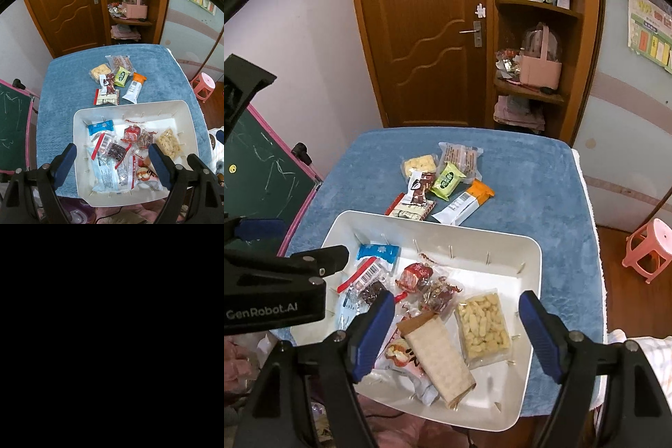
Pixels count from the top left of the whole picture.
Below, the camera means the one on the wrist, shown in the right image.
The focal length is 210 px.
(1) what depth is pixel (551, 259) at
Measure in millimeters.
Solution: ~327 mm
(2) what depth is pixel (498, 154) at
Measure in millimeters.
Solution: ~494 mm
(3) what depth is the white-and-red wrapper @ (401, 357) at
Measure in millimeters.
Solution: ~216 mm
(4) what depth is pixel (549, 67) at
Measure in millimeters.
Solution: ~621 mm
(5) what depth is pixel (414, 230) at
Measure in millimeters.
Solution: ~309 mm
